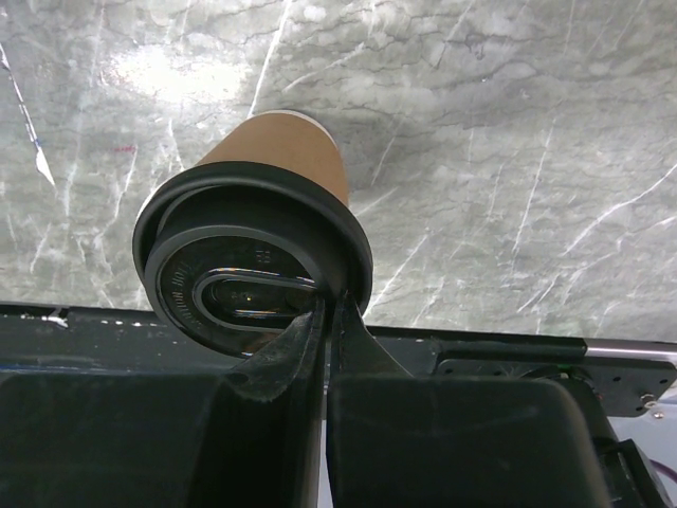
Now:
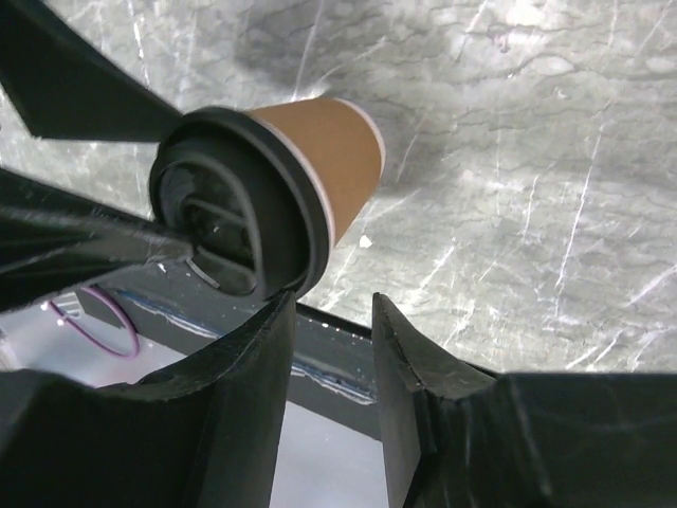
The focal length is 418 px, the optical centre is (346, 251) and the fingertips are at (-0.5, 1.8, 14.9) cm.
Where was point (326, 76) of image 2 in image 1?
[293, 85]
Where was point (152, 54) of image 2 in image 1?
[30, 63]
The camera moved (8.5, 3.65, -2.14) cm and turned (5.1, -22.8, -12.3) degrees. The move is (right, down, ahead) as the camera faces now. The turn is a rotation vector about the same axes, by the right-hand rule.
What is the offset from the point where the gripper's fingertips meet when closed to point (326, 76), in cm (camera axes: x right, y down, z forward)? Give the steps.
In image 1: (293, 85)
Lens distortion: small
Corrected for the turn = (293, 85) rotated by (-5.1, 22.8, 12.3) degrees = (494, 131)
Shift in x = 494 - 326 = 168 px
Pixels from centre = 494 - 346 = 148 px
Depth = (focal length * move right - pixels from centre * move ahead) / shift = (418 * 8.5 - 148 * (-2.14)) / 168 = (3553 - (-316.72)) / 168 = 3869.72 / 168 = 23.0 cm
Right of the camera = (x - centre x) * depth / focal length = (326 - 346) * 23.0 / 418 = -1.1 cm
Down from the camera = (y - centre y) * depth / focal length = (76 - 251) * 23.0 / 418 = -9.6 cm
Offset = (right, down, depth) - fingertips = (-1.1, -9.6, 23.0) - (-0.5, 1.8, 14.9) = (-0.6, -11.4, 8.1) cm
If I closed now, would that point be between the fingertips? no
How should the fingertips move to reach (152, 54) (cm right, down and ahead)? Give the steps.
In image 1: (30, 63)
Lens distortion: small
Corrected for the turn = (30, 63) rotated by (-5.1, 22.8, 12.3) degrees = (277, 98)
Shift in x = 277 - 152 = 125 px
Pixels from centre = 277 - 346 = -69 px
Depth = (focal length * move right - pixels from centre * move ahead) / shift = (418 * 8.5 - (-69) * (-2.14)) / 125 = (3553 - 147.66) / 125 = 3405.34 / 125 = 27.2 cm
Right of the camera: about -12.8 cm
Down from the camera: about -13.0 cm
Offset = (right, down, depth) - fingertips = (-12.8, -13.0, 27.2) - (-0.5, 1.8, 14.9) = (-12.3, -14.8, 12.3) cm
If I closed now, would that point be between the fingertips? no
